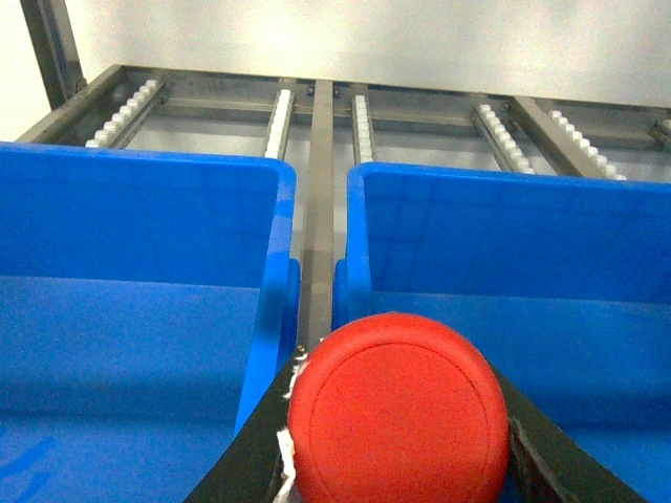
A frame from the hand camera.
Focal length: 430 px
camera to the narrow metal rail at column 318, row 209 distance pls
I need it in millimeters. Number only.
573
Please give distance of the narrow metal rail at column 318, row 209 from the red button at column 397, row 419. I need it in millimeters. Number only.
517
Estimate how far from the lens the point at column 184, row 335 is. I need it in millimeters. Number only.
420
Which is nearer in depth, the point at column 139, row 352 or the red button at column 397, row 419?
red button at column 397, row 419
How far is the point at column 265, row 471 from me, looking through this camera (millimeters)? Number only.
61
